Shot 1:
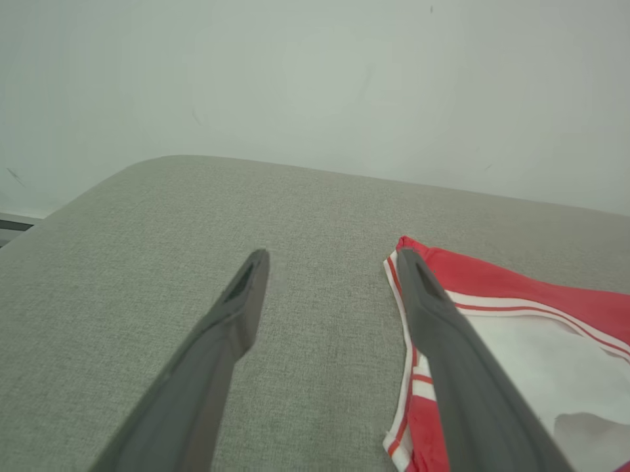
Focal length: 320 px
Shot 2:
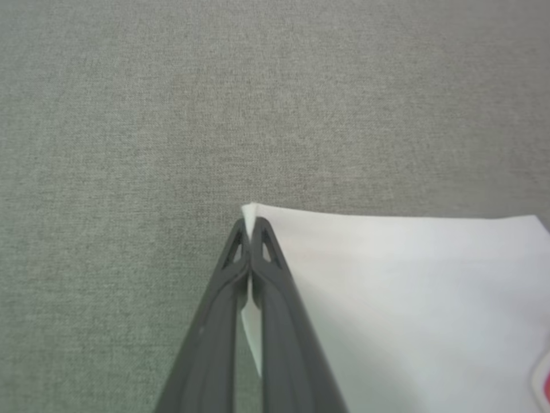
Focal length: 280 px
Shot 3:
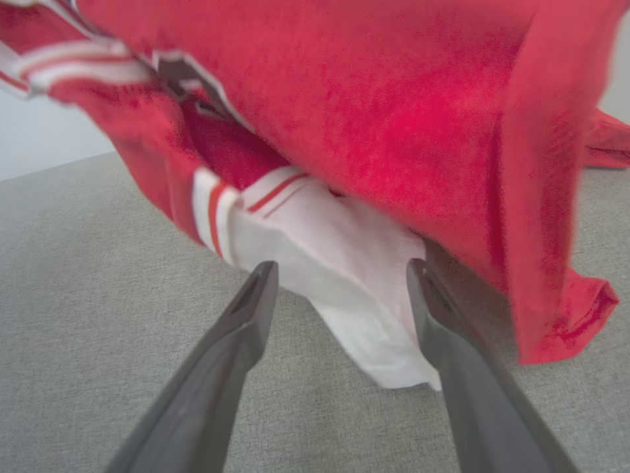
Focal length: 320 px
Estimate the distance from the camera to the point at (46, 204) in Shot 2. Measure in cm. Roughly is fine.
12

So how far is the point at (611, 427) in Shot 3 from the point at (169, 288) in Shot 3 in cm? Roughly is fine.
27

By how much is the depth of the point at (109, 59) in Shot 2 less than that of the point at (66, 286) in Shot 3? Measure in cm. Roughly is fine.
11

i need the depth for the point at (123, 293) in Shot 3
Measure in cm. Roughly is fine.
24

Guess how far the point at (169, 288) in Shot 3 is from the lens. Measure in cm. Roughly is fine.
23

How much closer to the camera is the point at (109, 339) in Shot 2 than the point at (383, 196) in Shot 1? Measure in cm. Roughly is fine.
31

